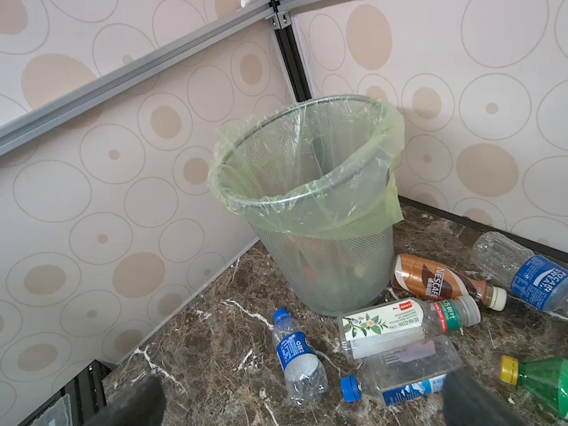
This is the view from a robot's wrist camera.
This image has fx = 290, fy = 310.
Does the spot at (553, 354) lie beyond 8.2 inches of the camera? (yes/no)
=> Yes
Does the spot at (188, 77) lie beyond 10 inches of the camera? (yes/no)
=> Yes
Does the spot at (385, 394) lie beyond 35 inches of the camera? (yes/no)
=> No
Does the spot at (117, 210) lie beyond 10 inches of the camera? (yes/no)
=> Yes
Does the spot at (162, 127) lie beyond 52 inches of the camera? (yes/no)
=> No
